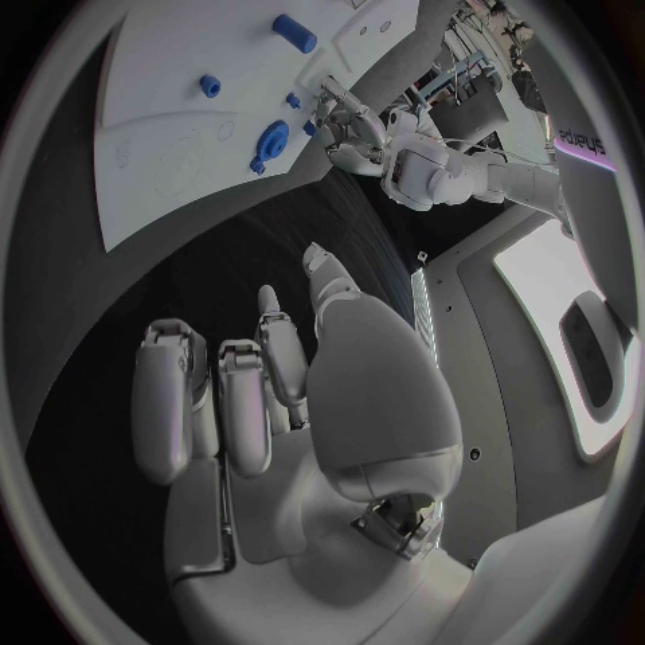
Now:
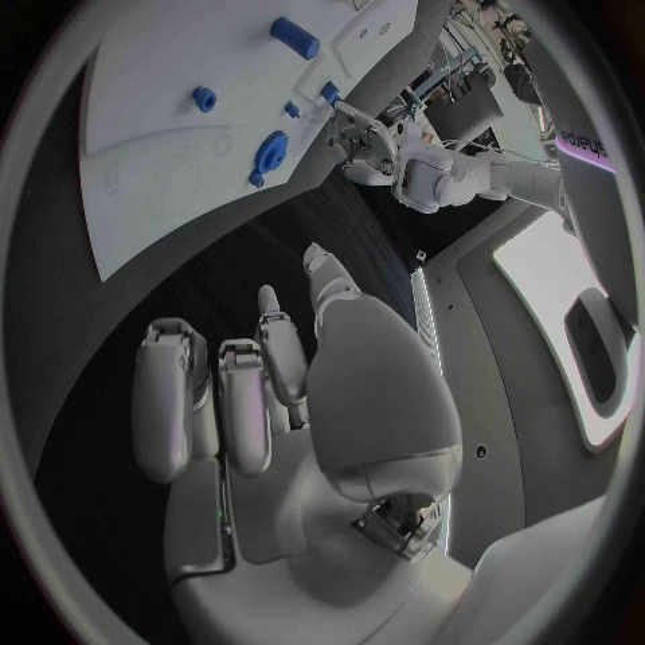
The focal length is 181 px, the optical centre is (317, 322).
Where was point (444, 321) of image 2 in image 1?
[442, 323]
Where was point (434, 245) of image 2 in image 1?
[435, 247]
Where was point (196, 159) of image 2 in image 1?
[201, 142]
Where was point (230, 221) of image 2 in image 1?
[231, 206]
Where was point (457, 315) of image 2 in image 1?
[455, 316]
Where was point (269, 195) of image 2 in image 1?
[270, 183]
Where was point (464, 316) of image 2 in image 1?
[462, 318]
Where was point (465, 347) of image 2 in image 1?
[462, 349]
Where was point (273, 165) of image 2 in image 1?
[274, 154]
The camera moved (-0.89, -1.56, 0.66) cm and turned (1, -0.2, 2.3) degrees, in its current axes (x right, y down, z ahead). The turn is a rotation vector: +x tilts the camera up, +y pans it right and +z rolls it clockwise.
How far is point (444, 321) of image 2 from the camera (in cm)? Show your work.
In image 1: (442, 323)
Lens distortion: too large to triangulate
Depth ~ 182.4 cm
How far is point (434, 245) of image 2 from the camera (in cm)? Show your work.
In image 1: (435, 247)
Lens distortion: too large to triangulate
Depth ~ 247.0 cm
